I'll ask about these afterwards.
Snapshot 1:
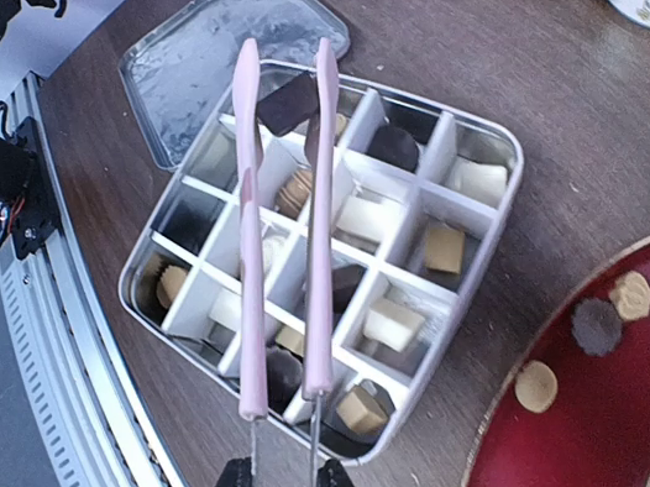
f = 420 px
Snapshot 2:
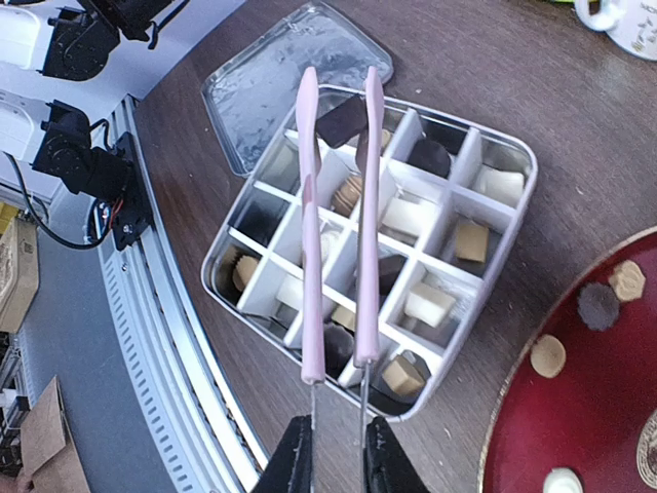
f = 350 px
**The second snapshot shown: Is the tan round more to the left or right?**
right

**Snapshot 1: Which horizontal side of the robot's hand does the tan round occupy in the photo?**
right

